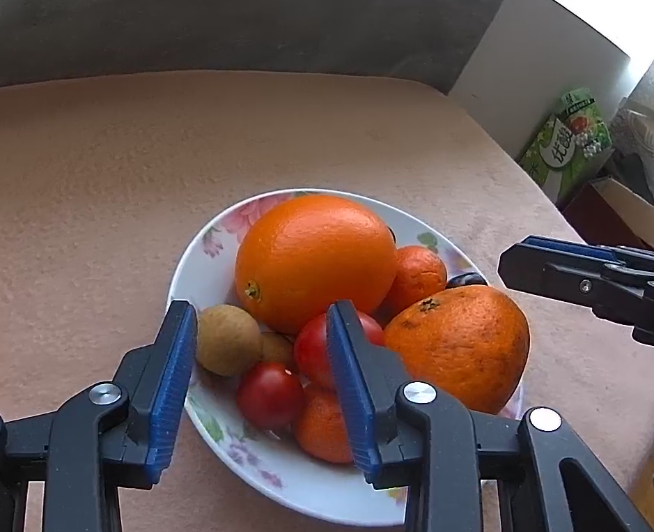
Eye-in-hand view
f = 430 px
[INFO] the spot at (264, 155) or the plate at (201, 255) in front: plate at (201, 255)
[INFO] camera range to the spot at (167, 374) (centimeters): 9
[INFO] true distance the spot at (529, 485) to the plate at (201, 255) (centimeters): 16
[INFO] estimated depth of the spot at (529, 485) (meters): 0.07
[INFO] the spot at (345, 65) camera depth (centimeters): 39
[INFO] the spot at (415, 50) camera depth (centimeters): 41
